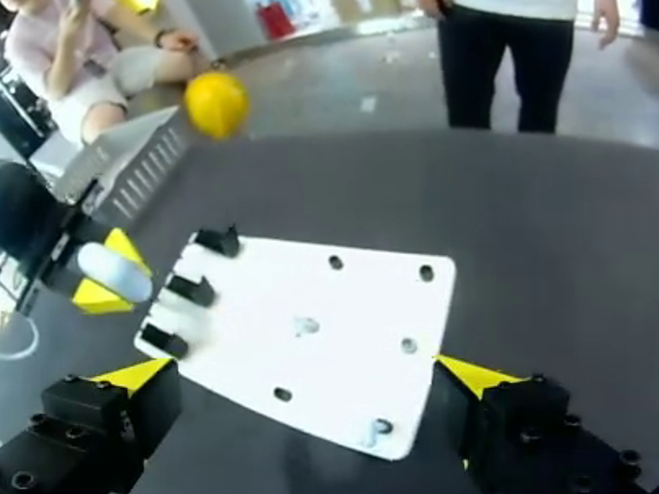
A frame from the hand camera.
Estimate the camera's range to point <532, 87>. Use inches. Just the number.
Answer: 26.2
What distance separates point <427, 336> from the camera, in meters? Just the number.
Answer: 0.237
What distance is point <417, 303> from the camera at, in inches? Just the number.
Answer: 10.0
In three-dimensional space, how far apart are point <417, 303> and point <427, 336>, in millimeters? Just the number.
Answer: 28
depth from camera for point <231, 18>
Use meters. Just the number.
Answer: 2.498
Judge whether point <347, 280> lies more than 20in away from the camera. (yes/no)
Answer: No.
